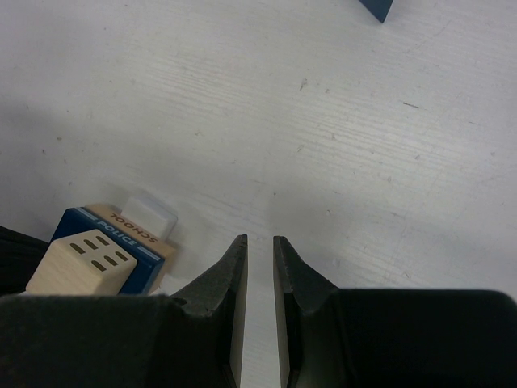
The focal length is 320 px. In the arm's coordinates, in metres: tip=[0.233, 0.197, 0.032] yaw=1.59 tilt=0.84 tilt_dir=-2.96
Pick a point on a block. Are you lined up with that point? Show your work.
Block: pixel (85, 263)
Spot straight below the gripper: (276, 224)
Gap right in the image ≈ -0.074 m
Gap up in the image ≈ -0.010 m
Image right, in the arm's axes = (cos(yaw), sin(yaw)) = (cos(1.59), sin(1.59)) = (-0.019, 1.000)
Image up, in the arm's axes = (-sin(yaw), cos(yaw)) = (-1.000, -0.019)
Move = gap right × image right + gap up × image up = -0.074 × (-0.019, 1.000) + (-0.010) × (-1.000, -0.019) = (0.011, -0.074) m
Target = tip + move = (0.233, 0.197) + (0.011, -0.074) = (0.244, 0.123) m
Length of the move = √(0.011² + (-0.074)²) = 0.075 m
Lined up (within 0.02 m)? 0.075 ≥ 0.02, so no
